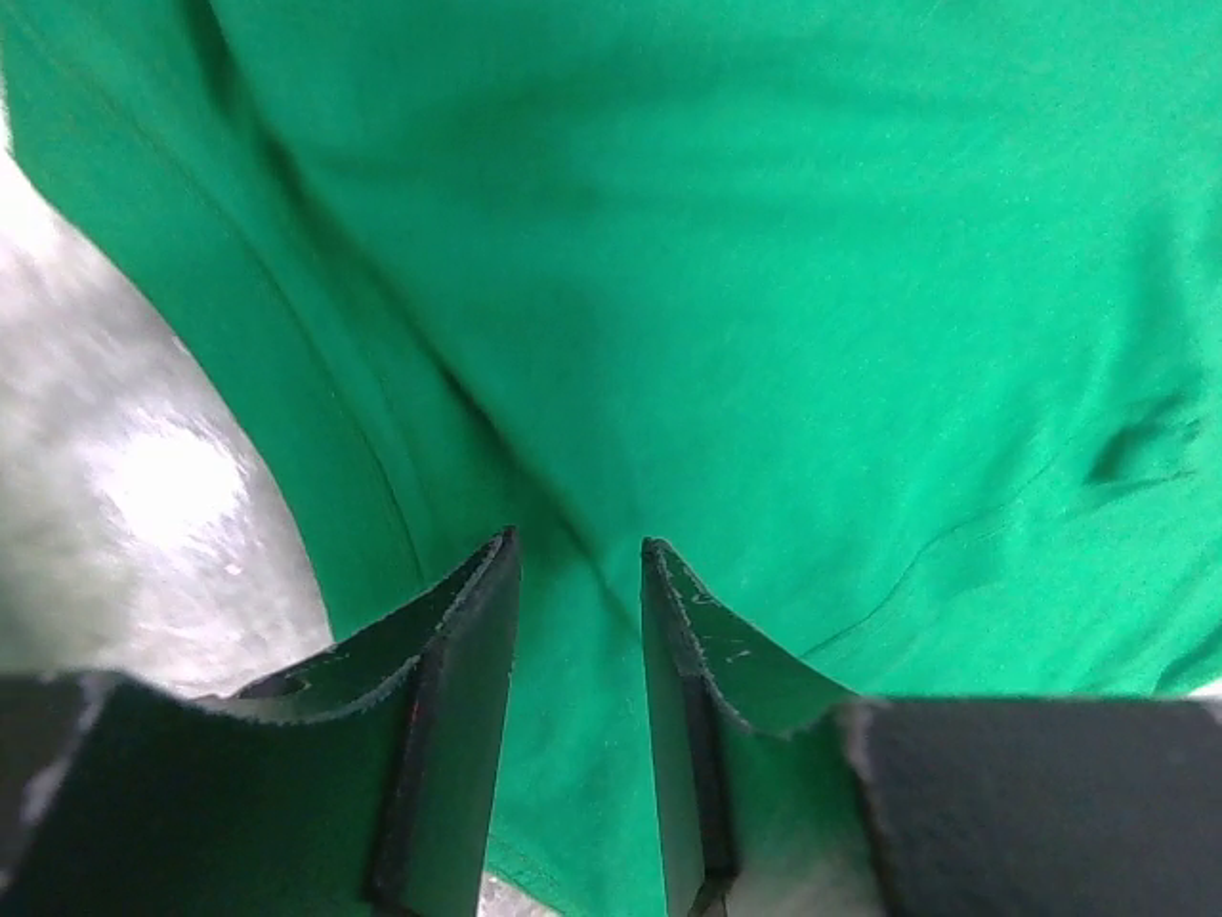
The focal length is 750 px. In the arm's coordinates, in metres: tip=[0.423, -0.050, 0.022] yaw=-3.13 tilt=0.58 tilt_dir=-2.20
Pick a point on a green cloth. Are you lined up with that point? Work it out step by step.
Green cloth: pixel (825, 295)
Where the gripper would land: (561, 525)
Offset right in the image ≈ 0.061 m
Offset up in the image ≈ 0.045 m
Image right, in the arm's axes = (cos(yaw), sin(yaw)) = (cos(-3.13), sin(-3.13)) = (-1.000, -0.012)
Image up, in the arm's axes = (-sin(yaw), cos(yaw)) = (0.012, -1.000)
Move = offset right * image right + offset up * image up = 0.061 * (-1.000, -0.012) + 0.045 * (0.012, -1.000) = (-0.060, -0.046) m
New position = tip + move = (0.423, -0.050) + (-0.060, -0.046) = (0.363, -0.096) m
Length of the move = sqrt((-0.060)^2 + (-0.046)^2) = 0.076 m
Lined up (within 0.02 m)? 0.076 >= 0.02, so no
